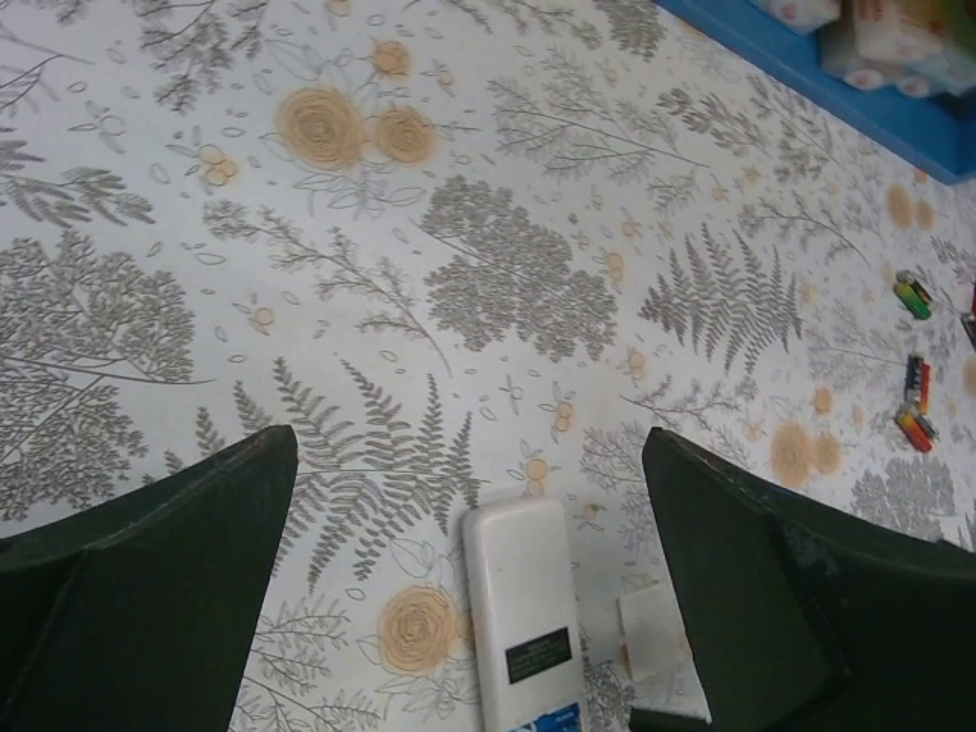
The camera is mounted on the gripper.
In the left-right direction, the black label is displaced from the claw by 3.0 centimetres right.
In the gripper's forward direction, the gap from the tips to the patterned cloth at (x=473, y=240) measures 16.9 centimetres.
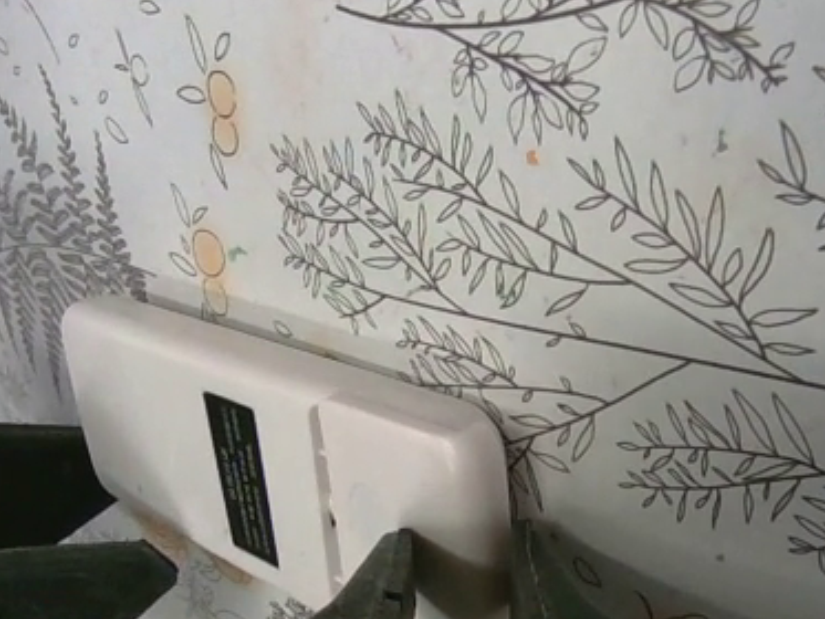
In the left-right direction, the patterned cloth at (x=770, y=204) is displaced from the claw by 3.7 centimetres right.
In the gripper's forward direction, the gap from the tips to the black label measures 3.4 centimetres.
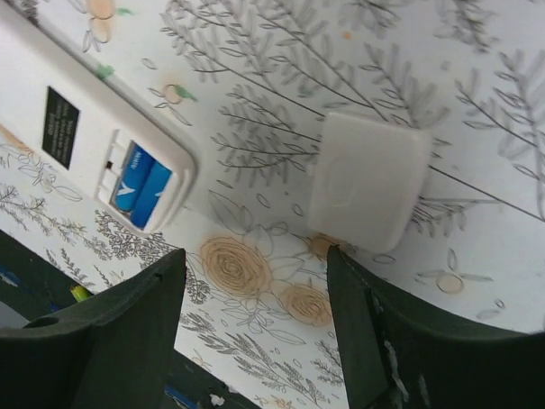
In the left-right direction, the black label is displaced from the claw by 8.3 centimetres left.
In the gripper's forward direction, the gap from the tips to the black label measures 4.5 centimetres.
